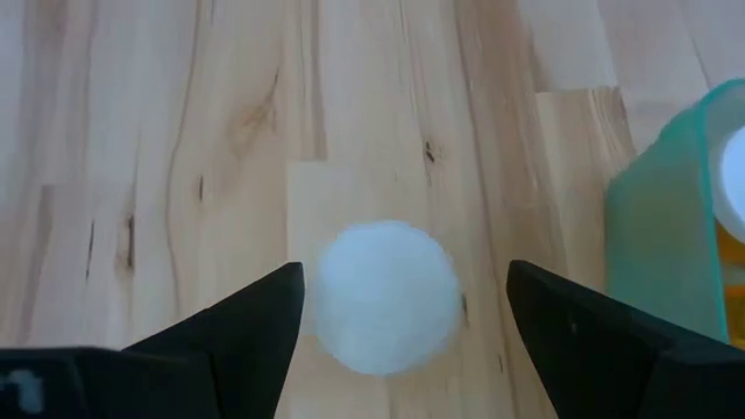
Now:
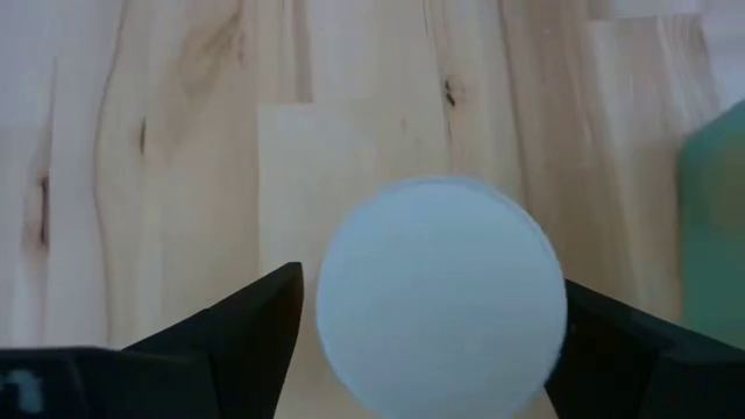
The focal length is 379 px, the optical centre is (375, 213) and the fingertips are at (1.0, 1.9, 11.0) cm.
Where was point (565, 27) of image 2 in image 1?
[517, 98]
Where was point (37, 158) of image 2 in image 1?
[125, 206]
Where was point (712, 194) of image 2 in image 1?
[627, 226]
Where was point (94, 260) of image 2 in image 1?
[166, 279]
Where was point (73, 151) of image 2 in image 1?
[151, 200]
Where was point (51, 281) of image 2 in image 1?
[136, 294]
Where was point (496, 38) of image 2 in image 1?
[464, 109]
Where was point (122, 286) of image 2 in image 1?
[187, 298]
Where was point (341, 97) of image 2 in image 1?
[348, 156]
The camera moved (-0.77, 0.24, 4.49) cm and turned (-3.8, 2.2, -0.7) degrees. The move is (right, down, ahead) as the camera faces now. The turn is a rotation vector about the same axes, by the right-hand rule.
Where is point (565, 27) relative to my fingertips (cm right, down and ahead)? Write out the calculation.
Match in image 1: (517, 98)
Lens distortion: small
Without the rotation = (517, 98) rotated by (3.8, -2.2, 0.7) degrees = (505, 73)
Disparity in x = 505 − 565 = -60 px
Pixels from centre = 505 − 375 = 130 px
Depth = (focal length × move right − pixels from centre × move ahead) ÷ disparity = (379 × (-0.77) − 130 × 4.49) ÷ (-60) = (-291.83 − 583.7) ÷ (-60) = -875.53 ÷ (-60) = 14.6 cm
Right of the camera ≈ 7.4 cm
Down from the camera ≈ -7.3 cm
Offset = (right, down, depth) − fingertips = (7.4, -7.3, 14.6) − (1.0, 1.9, 11.0) = (6.4, -9.2, 3.6) cm
Between the fingers? no
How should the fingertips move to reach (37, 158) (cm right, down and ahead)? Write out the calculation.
Match in image 1: (125, 206)
Lens distortion: small
Without the rotation = (125, 206) rotated by (3.8, -2.2, 0.7) degrees = (103, 177)
Disparity in x = 103 − 37 = 66 px
Pixels from centre = 103 − 375 = -272 px
Depth = (focal length × move right − pixels from centre × move ahead) ÷ disparity = (379 × (-0.77) − (-272) × 4.49) ÷ 66 = (-291.83 − (-1221.28)) ÷ 66 = 929.45 ÷ 66 = 14.1 cm
Right of the camera ≈ -12.8 cm
Down from the camera ≈ -2.1 cm
Offset = (right, down, depth) − fingertips = (-12.8, -2.1, 14.1) − (1.0, 1.9, 11.0) = (-13.8, -4.0, 3.1) cm
Between the fingers? no
